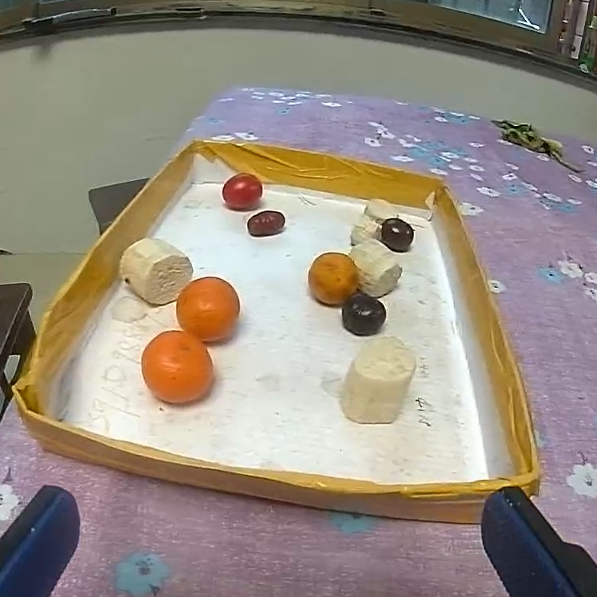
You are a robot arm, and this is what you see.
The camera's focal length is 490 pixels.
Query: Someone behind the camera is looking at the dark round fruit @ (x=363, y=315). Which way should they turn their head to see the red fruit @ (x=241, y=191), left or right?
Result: Left.
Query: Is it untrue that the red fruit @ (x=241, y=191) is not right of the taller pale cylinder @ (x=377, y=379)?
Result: No.
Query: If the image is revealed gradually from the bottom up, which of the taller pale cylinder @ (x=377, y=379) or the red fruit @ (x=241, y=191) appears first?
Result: The taller pale cylinder.
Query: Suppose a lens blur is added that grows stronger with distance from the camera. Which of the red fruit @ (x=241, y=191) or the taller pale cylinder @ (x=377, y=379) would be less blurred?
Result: The taller pale cylinder.
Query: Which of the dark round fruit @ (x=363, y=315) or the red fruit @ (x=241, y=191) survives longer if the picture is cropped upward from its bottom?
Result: The red fruit.
